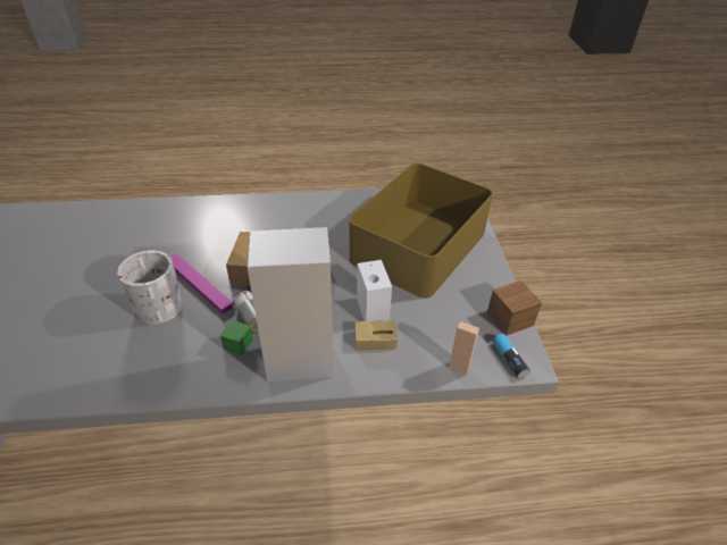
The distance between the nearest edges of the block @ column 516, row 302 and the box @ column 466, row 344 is 9.0 cm.
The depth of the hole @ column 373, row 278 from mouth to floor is 0.9 cm.
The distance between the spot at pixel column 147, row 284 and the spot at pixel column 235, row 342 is 15.3 cm.
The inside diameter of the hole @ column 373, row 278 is 1.9 cm.
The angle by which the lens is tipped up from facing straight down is 47°.
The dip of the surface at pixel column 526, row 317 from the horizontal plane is 90°.
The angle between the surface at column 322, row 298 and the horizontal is 90°.
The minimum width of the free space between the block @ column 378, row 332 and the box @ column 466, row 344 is 8.2 cm.
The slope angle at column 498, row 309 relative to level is 90°.
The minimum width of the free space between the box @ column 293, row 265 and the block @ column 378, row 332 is 3.6 cm.
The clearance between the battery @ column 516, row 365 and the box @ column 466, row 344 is 5.3 cm.
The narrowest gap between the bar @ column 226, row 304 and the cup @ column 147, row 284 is 2.7 cm.
